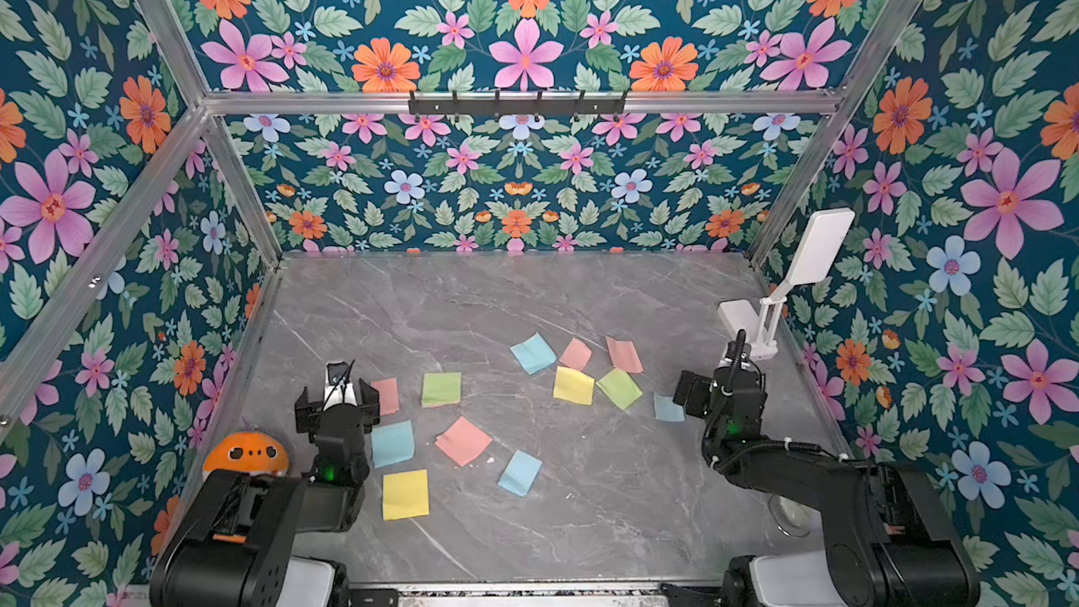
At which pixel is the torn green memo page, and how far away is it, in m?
(618, 384), 1.006 m
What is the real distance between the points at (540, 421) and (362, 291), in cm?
50.7
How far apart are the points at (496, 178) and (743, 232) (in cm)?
61.8
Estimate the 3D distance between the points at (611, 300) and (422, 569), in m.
0.666
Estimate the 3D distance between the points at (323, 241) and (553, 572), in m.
0.884
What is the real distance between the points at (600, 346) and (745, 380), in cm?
35.9
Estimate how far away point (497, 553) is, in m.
0.813
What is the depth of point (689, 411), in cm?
86.8
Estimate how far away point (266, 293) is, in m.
1.214
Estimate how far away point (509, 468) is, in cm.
89.1
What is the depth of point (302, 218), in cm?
118.3
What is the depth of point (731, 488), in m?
0.882
